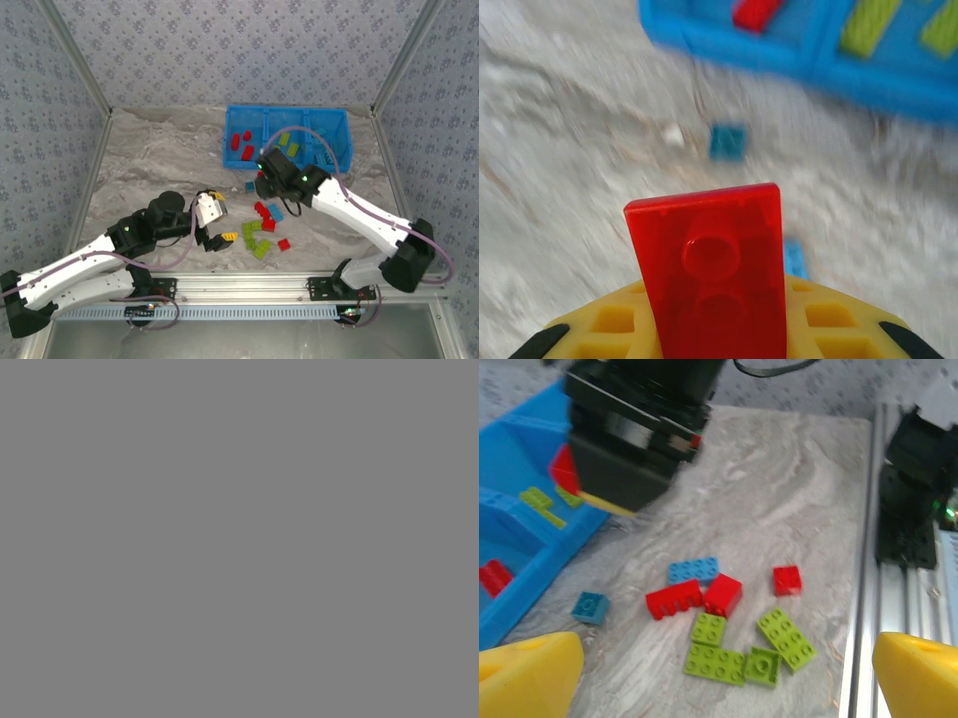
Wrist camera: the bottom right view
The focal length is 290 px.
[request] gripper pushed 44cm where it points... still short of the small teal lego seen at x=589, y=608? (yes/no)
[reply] no
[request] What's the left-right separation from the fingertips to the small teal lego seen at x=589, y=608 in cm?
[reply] left by 16.0cm
